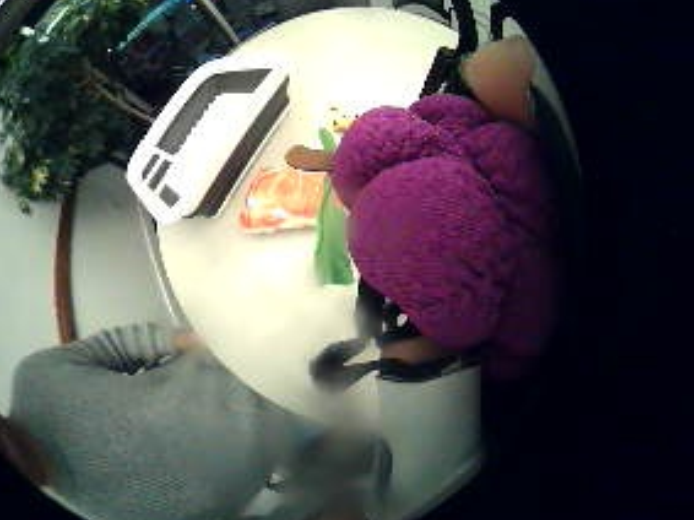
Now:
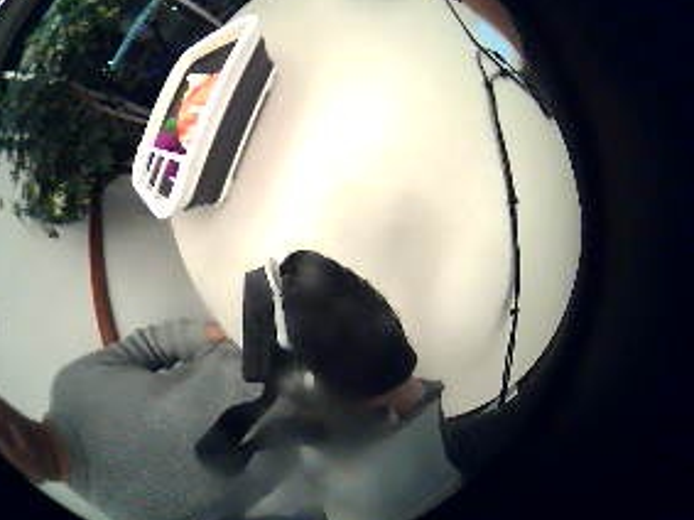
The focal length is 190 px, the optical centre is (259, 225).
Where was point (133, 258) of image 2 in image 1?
[99, 252]
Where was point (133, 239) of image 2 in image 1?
[103, 232]
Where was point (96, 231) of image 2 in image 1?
[68, 217]
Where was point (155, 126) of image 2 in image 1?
[160, 127]
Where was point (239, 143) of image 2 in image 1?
[243, 168]
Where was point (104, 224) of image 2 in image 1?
[76, 210]
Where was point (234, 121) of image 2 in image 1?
[245, 147]
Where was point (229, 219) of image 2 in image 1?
[222, 237]
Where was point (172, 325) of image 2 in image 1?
[140, 328]
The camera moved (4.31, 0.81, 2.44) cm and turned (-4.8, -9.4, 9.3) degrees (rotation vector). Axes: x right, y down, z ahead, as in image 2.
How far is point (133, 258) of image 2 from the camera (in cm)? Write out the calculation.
Match in image 1: (99, 252)
Lens distortion: too large to triangulate
Estimated depth ~ 119.1 cm
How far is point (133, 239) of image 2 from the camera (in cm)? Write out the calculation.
Match in image 1: (103, 232)
Lens distortion: too large to triangulate
Estimated depth ~ 132.8 cm
